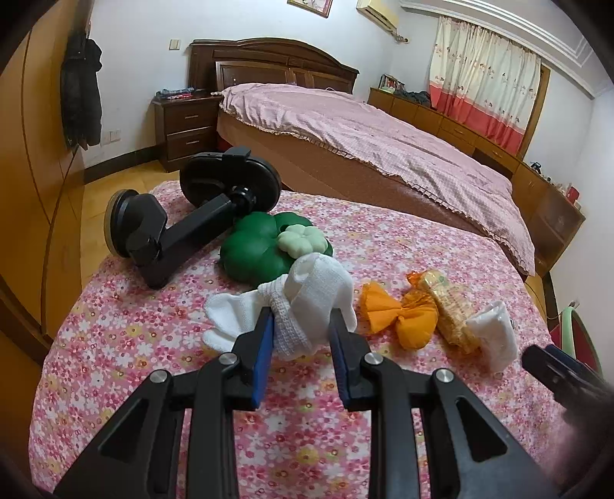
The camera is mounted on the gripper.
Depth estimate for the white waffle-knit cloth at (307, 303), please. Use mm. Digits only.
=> 104
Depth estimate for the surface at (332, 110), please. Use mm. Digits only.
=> 1421
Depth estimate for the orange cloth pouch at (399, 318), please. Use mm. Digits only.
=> 160
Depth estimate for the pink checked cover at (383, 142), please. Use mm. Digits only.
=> 920
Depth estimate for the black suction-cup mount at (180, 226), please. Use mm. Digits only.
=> 160
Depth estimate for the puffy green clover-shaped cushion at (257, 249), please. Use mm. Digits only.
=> 177
